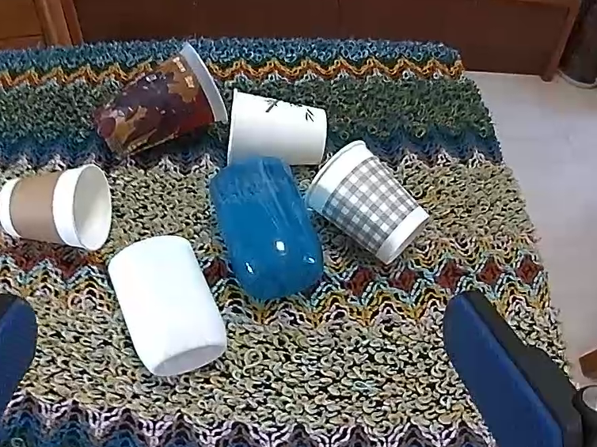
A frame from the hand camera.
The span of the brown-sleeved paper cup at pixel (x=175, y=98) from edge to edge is 6.9cm.
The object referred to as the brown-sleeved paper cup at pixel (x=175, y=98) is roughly 11.5cm long.
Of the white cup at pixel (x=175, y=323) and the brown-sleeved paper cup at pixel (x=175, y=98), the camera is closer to the white cup.
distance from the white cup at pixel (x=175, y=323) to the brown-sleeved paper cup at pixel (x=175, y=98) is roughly 21.4cm
